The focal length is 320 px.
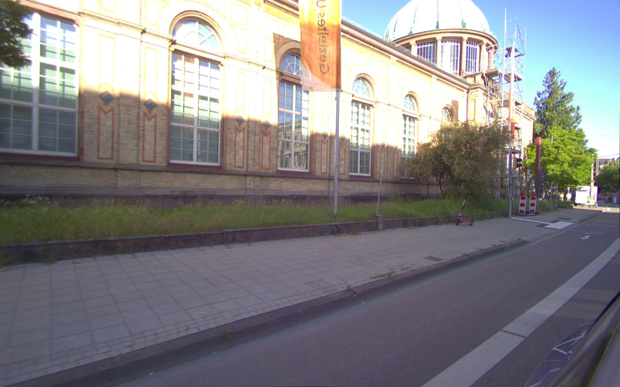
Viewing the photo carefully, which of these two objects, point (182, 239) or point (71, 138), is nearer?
point (182, 239)

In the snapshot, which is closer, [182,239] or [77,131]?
[182,239]

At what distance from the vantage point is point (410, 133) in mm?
22404

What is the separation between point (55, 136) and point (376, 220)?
34.6 ft

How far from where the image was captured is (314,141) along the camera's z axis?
16509mm

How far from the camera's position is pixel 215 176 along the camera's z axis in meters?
13.1

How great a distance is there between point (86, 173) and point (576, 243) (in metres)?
15.5

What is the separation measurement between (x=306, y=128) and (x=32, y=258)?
13.2m

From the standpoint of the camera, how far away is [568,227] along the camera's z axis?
46.6 ft

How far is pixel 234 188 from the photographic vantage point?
13610 mm

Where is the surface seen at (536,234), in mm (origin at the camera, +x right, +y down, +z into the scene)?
(8406, 1572, 11660)

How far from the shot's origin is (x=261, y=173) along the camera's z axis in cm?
1429

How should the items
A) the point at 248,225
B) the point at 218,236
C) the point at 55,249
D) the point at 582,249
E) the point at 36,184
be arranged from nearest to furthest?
the point at 55,249, the point at 218,236, the point at 248,225, the point at 582,249, the point at 36,184

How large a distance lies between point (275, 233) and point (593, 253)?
7.99 metres

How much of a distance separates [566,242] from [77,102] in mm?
16176

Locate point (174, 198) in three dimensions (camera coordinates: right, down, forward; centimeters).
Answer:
(-486, 32, 1183)

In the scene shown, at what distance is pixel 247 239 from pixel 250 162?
6.96 metres

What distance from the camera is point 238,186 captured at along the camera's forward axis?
45.1ft

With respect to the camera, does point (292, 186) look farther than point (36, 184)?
Yes

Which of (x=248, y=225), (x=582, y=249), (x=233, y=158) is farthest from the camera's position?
(x=233, y=158)

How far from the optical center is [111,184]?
1079 centimetres

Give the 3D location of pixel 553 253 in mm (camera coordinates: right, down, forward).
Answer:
(6366, 1566, 8229)

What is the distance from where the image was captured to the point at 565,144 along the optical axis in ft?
98.7
